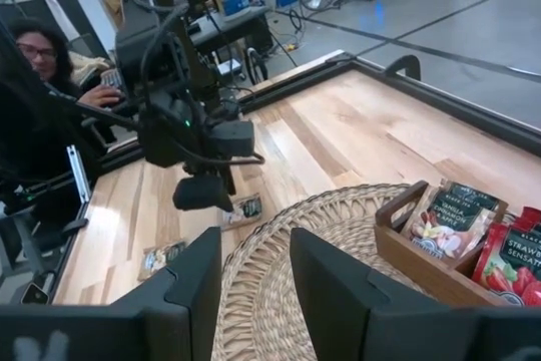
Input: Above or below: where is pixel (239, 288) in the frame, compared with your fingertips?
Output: Below
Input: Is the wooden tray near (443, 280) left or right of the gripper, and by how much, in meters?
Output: 0.183 m right
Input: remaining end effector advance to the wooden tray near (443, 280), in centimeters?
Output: Roughly 14.2 cm
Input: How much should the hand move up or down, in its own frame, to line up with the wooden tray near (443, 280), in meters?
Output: 0.126 m down
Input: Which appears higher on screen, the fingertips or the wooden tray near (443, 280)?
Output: The fingertips
